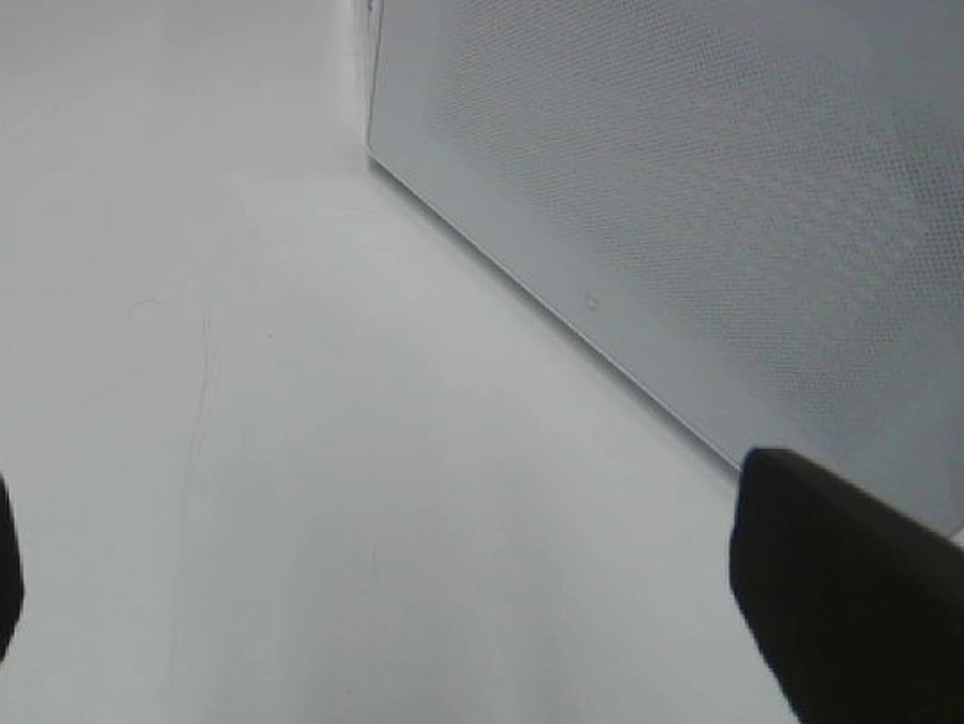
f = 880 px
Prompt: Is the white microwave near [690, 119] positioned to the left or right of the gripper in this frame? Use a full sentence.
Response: To reach the white microwave near [690, 119], the hand has to go right.

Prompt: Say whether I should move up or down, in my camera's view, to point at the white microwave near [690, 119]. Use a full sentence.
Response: In the wrist camera image, pointing straight at the white microwave near [690, 119] requires the gripper to move up.

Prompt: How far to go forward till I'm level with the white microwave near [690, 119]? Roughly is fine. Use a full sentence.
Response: Counting only the direction the gripper points, the white microwave near [690, 119] is ahead of the jaw tips by 0.26 m.

